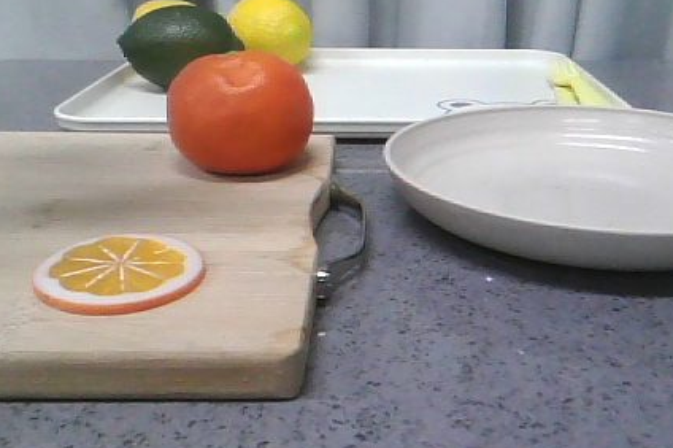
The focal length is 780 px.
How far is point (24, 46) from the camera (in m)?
0.759
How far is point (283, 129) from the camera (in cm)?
36.2
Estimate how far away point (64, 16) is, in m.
0.739
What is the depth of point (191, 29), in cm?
57.7
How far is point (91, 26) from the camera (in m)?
0.740
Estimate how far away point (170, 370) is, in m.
0.231
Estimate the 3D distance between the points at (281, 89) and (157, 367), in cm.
17.4
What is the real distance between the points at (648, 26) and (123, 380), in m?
0.725
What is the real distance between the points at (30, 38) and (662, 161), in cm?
60.2
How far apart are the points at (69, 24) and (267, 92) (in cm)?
47.7
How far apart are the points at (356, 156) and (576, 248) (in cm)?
22.6
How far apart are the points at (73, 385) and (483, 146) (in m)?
0.285
